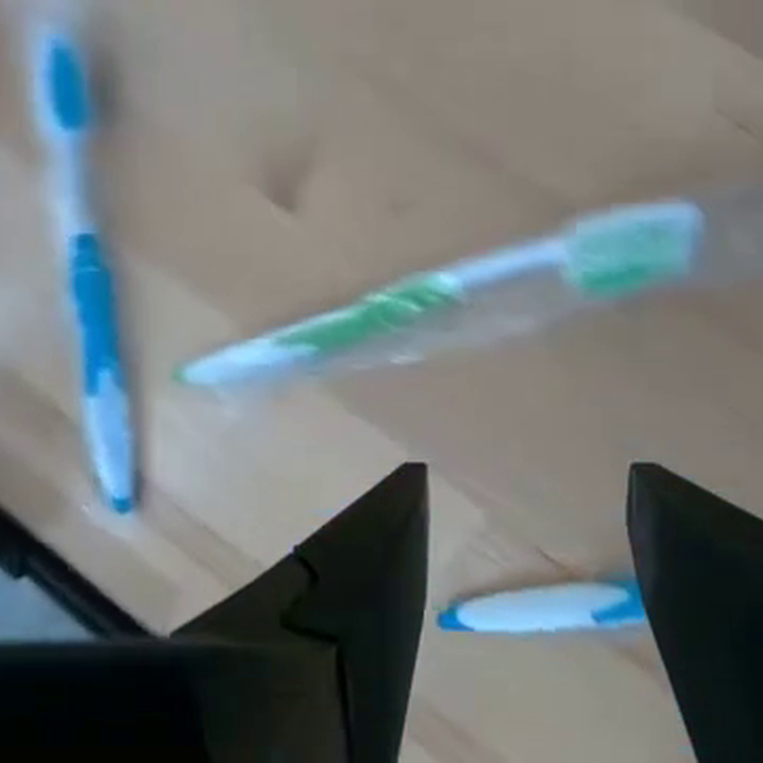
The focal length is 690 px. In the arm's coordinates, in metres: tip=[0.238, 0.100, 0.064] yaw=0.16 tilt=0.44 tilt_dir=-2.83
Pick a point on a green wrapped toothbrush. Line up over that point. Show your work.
Green wrapped toothbrush: at (471, 276)
Going straight down, the gripper lands at: (644, 335)
Offset right in the image ≈ -0.046 m
Offset up in the image ≈ 0.010 m
Image right, in the arm's axes = (cos(yaw), sin(yaw)) = (cos(0.16), sin(0.16)) = (0.987, 0.159)
Image up, in the arm's axes = (-sin(yaw), cos(yaw)) = (-0.159, 0.987)
Move = offset right * image right + offset up * image up = -0.046 * (0.987, 0.159) + 0.010 * (-0.159, 0.987) = (-0.047, 0.003) m
Goal = tip + move = (0.238, 0.100) + (-0.047, 0.003) = (0.191, 0.103) m
Length of the move = sqrt((-0.047)^2 + 0.003^2) = 0.047 m
Already lined up (within 0.02 m)? 0.047 >= 0.02, so no
